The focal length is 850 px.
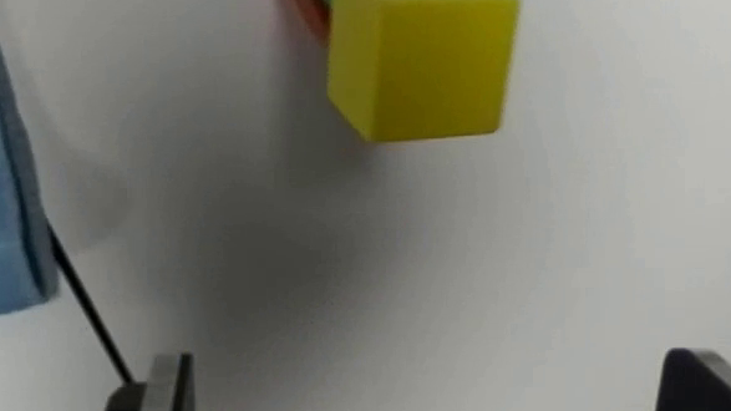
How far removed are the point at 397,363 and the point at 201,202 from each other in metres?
0.181

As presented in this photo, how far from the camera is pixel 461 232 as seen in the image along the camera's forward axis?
52.1 cm

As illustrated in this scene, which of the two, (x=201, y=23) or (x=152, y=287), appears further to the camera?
(x=152, y=287)

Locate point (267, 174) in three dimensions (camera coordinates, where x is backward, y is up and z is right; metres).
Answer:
(-0.459, 0.016, -0.054)

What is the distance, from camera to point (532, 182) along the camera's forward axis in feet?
1.712

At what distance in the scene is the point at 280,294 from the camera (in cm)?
49.9

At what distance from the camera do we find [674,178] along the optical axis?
0.556 meters

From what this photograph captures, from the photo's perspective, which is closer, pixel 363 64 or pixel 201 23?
pixel 363 64

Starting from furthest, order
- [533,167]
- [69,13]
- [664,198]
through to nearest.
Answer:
[664,198] → [533,167] → [69,13]

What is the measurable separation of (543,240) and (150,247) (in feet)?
0.799

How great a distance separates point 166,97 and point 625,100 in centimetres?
26.3

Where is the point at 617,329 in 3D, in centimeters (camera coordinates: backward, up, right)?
(-60.4, -8.6, 16.9)

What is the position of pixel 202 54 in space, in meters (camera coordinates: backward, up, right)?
(-0.417, 0.074, -0.080)

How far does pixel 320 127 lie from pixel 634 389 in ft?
1.094

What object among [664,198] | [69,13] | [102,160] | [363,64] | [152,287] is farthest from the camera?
[664,198]

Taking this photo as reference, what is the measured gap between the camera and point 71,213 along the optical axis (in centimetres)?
43.0

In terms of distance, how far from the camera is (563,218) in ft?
1.779

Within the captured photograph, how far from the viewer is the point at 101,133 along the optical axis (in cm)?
41.7

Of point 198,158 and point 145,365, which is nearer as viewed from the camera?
point 198,158

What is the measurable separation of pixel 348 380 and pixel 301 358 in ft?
0.129

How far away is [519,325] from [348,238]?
0.487 feet

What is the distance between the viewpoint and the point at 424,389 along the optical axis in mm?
572

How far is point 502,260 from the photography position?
54.3cm
